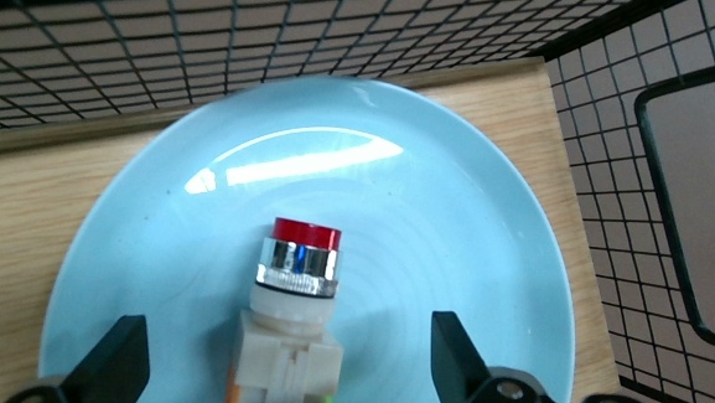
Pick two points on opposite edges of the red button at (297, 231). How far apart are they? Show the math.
Actual span ≈ 2.1 cm
Edge pixels: (273, 227), (338, 240)
Span in the image = √((338 − 273)² + (240 − 227)²) = 66 px
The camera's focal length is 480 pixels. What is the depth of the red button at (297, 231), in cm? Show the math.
Depth = focal length × actual span / span in the image = 480 × 2.1 / 66 = 15.3 cm
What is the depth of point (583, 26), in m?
0.205
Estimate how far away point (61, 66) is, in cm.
13.4
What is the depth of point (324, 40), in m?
0.156
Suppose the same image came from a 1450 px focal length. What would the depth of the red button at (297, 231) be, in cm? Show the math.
Depth = focal length × actual span / span in the image = 1450 × 2.1 / 66 = 46.1 cm
